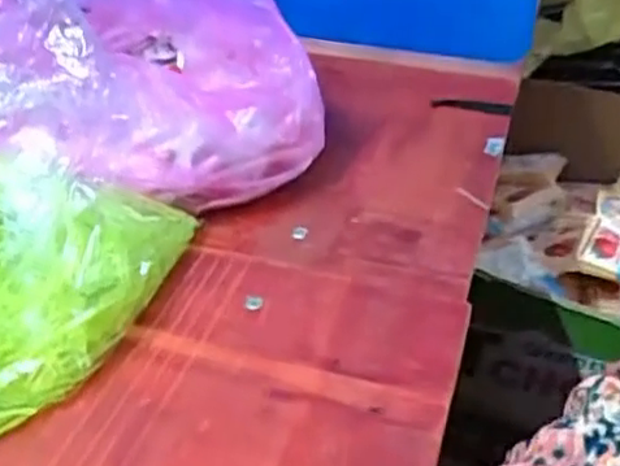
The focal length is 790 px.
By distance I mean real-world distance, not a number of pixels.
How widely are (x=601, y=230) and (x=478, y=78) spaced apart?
20.3cm

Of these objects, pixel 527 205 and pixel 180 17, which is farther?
pixel 527 205

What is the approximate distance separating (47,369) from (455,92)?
0.393m

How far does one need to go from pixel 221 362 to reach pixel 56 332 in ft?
0.285

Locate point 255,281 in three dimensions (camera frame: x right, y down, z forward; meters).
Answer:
(-0.033, 0.029, 0.474)

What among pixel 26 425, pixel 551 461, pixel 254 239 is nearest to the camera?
pixel 551 461

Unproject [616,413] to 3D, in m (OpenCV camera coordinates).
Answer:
(0.096, 0.056, 0.253)

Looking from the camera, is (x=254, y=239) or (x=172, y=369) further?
(x=254, y=239)

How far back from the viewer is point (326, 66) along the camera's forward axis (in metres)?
0.680

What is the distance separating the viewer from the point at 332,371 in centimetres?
41.9

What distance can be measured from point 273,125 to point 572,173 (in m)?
0.558

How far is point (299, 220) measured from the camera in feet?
1.706

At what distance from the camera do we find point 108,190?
0.473 meters

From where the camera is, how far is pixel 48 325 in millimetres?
399

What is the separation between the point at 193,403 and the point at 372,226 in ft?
0.561

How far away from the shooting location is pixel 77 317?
40.6cm

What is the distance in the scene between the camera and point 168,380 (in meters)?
0.414

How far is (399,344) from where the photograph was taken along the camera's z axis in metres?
0.433

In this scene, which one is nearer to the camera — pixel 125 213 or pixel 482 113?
pixel 125 213

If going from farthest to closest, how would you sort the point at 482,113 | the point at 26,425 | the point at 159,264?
the point at 482,113 > the point at 159,264 > the point at 26,425

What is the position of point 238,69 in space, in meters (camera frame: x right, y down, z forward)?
(-0.054, -0.124, 0.586)

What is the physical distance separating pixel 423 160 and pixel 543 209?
34.8cm

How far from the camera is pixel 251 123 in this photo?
0.509m
